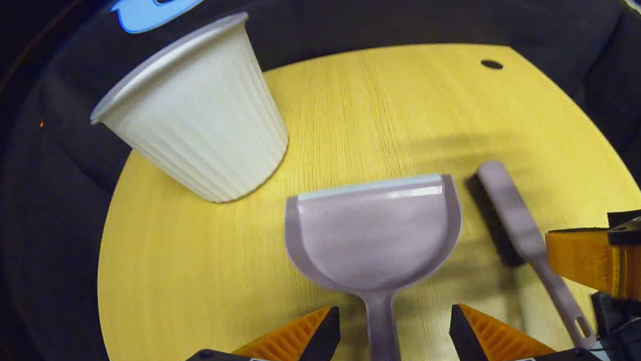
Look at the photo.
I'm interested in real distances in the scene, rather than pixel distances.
1. Can you measure the point at (499, 348) to the point at (307, 294)?
approx. 0.152 meters
2. Which is farther away in this picture, the point at (499, 348) or the point at (307, 294)?
the point at (307, 294)
3. Give me the range from the camera to the point at (468, 353).
approx. 0.081 meters
4. Where along the depth axis is the point at (428, 180), counting from the camera?
approx. 0.200 meters
